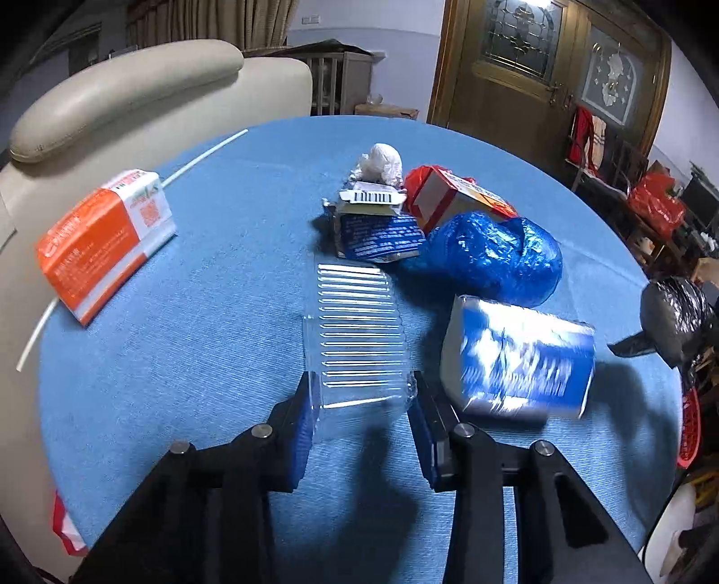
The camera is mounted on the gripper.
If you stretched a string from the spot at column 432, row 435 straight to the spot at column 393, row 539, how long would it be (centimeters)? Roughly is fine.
7
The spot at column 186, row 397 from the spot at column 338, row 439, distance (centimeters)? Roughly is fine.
9
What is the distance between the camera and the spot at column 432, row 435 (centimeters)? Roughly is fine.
8
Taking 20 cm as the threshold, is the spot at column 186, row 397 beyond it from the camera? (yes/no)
no
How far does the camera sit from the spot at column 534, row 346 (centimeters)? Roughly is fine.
12
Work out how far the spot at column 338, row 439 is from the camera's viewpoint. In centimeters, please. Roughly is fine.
13
